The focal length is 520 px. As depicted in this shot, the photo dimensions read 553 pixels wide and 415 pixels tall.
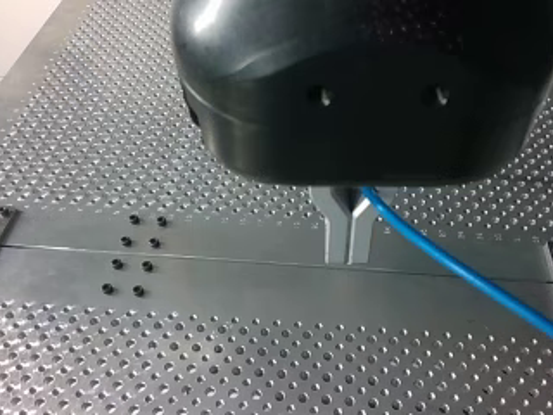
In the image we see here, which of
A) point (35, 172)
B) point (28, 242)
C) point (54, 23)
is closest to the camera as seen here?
point (28, 242)

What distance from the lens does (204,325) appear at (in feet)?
1.627

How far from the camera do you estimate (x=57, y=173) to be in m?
0.638

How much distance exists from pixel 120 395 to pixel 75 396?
0.038m

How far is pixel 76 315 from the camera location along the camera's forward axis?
1.666 feet

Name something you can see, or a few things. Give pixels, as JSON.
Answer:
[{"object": "blue cable", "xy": [491, 293]}]

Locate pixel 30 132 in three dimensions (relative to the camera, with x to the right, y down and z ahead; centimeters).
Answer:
(-30.9, -9.4, 68.9)

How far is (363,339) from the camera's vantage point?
480 mm

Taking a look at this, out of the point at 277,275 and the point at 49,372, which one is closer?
the point at 49,372

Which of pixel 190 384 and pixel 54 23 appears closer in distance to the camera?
pixel 190 384

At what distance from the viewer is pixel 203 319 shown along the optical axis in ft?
1.642

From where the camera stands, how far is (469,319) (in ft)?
1.611

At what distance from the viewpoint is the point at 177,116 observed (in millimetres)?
707

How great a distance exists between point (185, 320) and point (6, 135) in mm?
370

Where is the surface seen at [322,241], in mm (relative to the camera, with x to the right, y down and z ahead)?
(49, 36, 559)

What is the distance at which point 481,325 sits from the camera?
19.13 inches

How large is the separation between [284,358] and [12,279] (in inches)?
11.15

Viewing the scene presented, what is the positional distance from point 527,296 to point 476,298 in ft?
0.173
